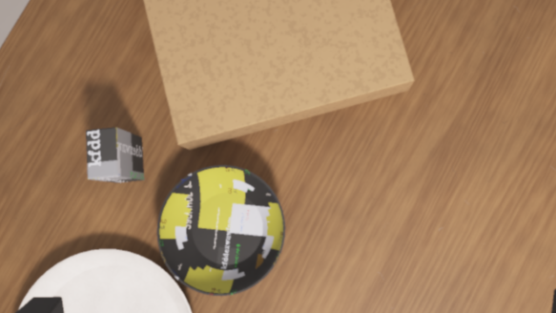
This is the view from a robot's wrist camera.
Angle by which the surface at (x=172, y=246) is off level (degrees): 56
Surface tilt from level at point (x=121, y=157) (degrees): 89
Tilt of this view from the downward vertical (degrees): 8
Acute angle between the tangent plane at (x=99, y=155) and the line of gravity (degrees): 90
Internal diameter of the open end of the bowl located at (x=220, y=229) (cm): 8.8
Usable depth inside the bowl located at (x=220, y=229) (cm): 2.5
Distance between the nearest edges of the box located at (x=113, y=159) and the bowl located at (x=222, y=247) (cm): 3.0
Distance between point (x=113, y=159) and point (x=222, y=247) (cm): 10.3
